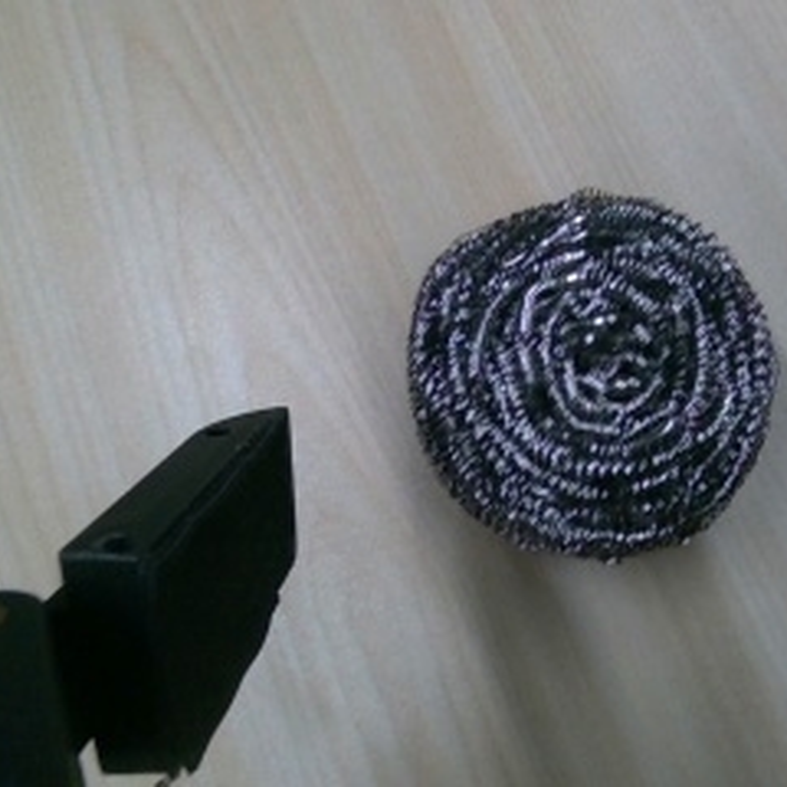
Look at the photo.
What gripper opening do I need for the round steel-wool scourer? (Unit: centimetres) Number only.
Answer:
5.8
